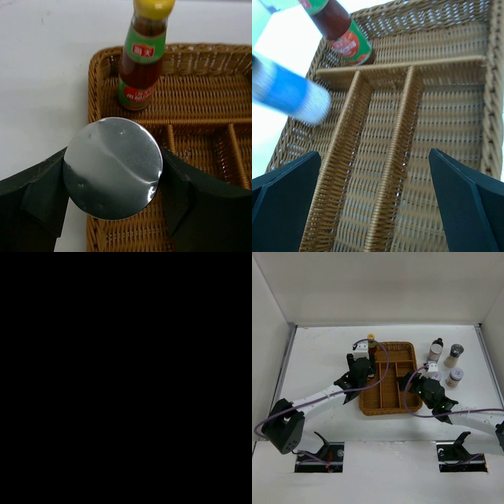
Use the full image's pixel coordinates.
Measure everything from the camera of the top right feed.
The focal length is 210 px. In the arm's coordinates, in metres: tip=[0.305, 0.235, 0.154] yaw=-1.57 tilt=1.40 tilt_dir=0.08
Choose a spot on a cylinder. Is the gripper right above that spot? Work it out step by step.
Cylinder: at (291, 94)
Spot straight below the gripper: (422, 188)
Offset right in the image ≈ -0.115 m
Offset up in the image ≈ 0.099 m
Image right, in the arm's axes = (cos(yaw), sin(yaw)) = (cos(-1.57), sin(-1.57)) = (0.001, -1.000)
Image up, in the arm's axes = (-sin(yaw), cos(yaw)) = (1.000, 0.001)
Move = offset right × image right + offset up × image up = -0.115 × (0.001, -1.000) + 0.099 × (1.000, 0.001) = (0.099, 0.115) m
New position = tip + move = (0.305, 0.235) + (0.099, 0.115) = (0.404, 0.350) m
Length of the move = √(0.099² + 0.115²) = 0.152 m
Lined up (within 0.02 m)? 0.152 ≥ 0.02, so no
